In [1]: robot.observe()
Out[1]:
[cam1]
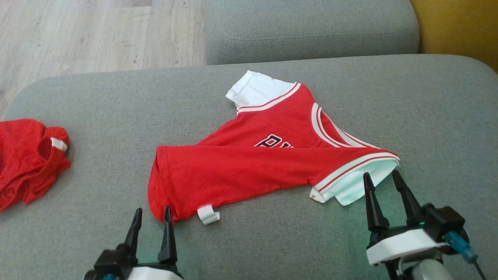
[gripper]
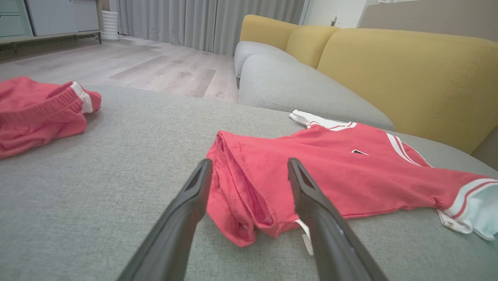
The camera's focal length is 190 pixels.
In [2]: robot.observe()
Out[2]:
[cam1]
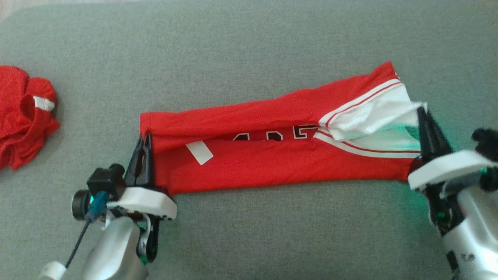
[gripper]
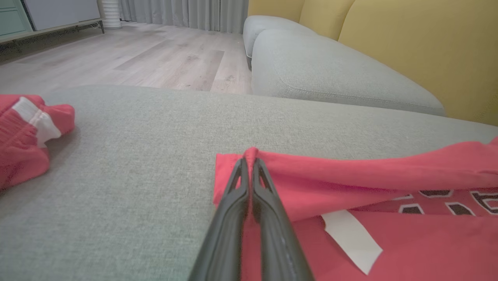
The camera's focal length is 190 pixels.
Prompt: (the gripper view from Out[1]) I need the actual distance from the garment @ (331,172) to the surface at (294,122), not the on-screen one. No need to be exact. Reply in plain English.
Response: I get 19 cm.

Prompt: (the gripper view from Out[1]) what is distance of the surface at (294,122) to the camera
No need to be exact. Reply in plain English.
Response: Somewhere near 38 cm.

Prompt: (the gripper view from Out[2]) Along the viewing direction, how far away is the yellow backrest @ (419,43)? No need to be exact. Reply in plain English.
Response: I'd say 71 cm.

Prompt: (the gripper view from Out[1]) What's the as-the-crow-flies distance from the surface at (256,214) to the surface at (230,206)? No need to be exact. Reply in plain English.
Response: 2 cm or so.

